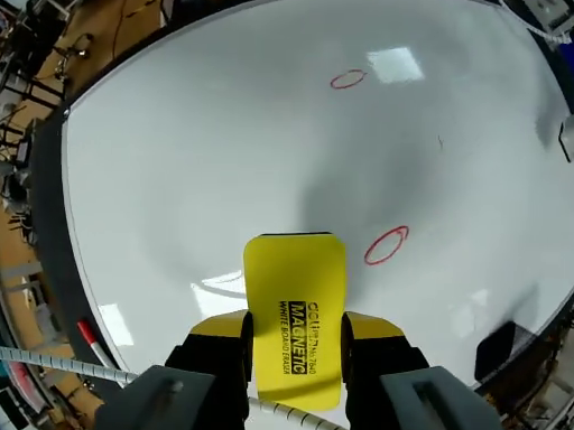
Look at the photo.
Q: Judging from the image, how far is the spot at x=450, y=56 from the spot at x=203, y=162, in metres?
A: 0.310m
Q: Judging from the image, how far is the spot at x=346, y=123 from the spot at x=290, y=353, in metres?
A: 0.185m
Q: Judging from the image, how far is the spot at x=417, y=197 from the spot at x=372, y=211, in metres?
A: 0.047m
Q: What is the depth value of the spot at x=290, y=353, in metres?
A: 0.104m
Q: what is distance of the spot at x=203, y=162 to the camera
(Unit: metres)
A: 0.205m
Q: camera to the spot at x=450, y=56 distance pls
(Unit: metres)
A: 0.186m
